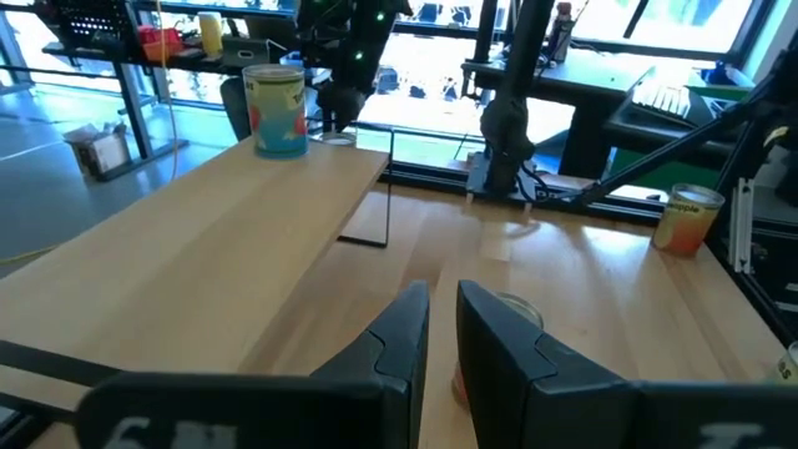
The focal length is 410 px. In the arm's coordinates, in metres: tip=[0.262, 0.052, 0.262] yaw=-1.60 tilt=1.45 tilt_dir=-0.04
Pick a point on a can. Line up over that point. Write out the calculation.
Can: at (272, 80)
Going straight down, the gripper lands: below the picture
Gap right in the picture ≈ -0.152 m
Gap up in the picture ≈ 0.369 m
Picture right, in the arm's axes = (cos(yaw), sin(yaw)) = (cos(-1.60), sin(-1.60)) = (-0.029, -1.000)
Picture up, in the arm's axes = (-sin(yaw), cos(yaw)) = (1.000, -0.029)
Move = gap right × picture right + gap up × picture up = -0.152 × (-0.029, -1.000) + 0.369 × (1.000, -0.029) = (0.373, 0.141) m
Goal = tip + move = (0.262, 0.052) + (0.373, 0.141) = (0.635, 0.193) m
Length of the move = √(0.373² + 0.141²) = 0.399 m
Already lined up (within 0.02 m)? 0.399 ≥ 0.02, so no
